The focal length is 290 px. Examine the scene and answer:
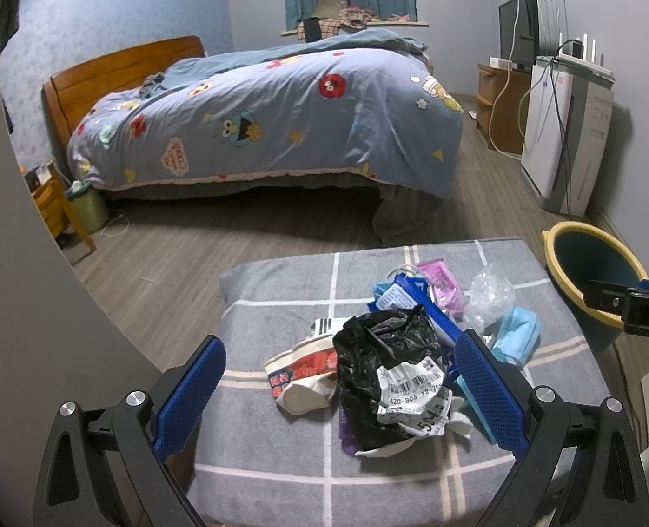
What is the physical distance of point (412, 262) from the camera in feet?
1.468

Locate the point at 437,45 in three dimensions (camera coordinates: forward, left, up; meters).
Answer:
(2.215, -1.159, 2.315)

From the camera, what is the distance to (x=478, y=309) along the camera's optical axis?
31.9 centimetres

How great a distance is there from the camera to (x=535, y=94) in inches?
32.05

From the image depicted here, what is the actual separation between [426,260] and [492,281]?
0.417 feet

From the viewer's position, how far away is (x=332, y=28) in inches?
92.09

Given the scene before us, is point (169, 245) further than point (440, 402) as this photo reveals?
Yes

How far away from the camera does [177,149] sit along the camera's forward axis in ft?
3.029

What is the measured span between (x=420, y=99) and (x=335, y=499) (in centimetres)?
78.8

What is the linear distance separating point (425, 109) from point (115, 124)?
1340 millimetres

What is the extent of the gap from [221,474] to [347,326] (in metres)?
0.223

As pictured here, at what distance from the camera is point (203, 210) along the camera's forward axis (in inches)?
45.51

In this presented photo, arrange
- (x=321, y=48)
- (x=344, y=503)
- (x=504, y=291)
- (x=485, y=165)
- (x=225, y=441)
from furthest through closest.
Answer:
(x=485, y=165)
(x=321, y=48)
(x=504, y=291)
(x=225, y=441)
(x=344, y=503)

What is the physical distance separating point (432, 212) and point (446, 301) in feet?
1.958

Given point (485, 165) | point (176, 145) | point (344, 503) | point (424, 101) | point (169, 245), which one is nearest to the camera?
point (344, 503)

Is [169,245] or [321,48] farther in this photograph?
[169,245]

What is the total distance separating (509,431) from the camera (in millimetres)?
60

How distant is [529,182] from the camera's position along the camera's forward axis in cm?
101.1

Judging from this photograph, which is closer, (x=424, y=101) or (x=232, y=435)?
(x=232, y=435)

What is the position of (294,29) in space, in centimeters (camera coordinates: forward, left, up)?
(246.1, 40.0, 267.5)

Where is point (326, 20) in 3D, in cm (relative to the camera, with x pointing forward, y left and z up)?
(232.8, 3.3, 268.8)

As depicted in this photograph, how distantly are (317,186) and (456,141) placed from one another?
1.448ft

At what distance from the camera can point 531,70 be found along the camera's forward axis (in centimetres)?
102.4
